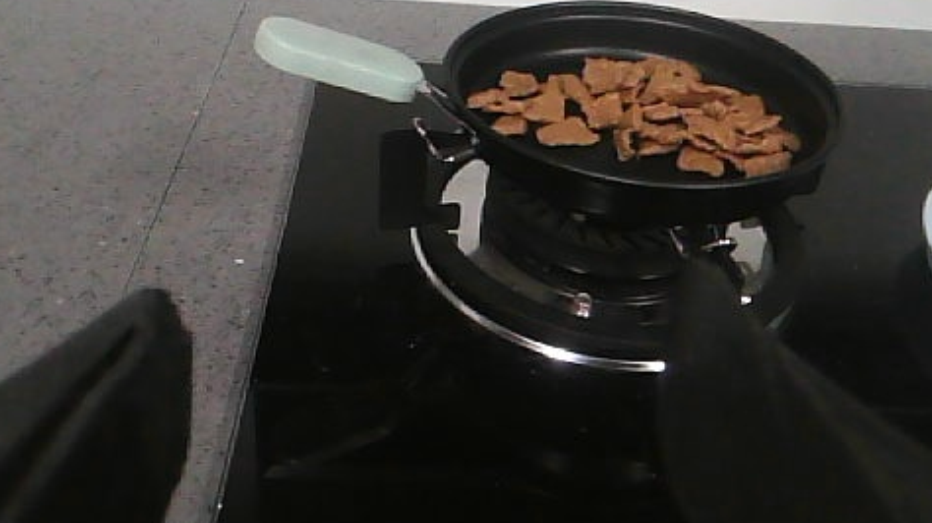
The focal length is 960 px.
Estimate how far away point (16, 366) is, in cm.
36.7
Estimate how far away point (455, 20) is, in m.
0.65
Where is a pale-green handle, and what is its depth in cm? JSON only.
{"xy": [311, 52], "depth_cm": 34.6}
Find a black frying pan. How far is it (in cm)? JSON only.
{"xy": [547, 38], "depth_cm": 46.7}
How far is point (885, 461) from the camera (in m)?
0.08
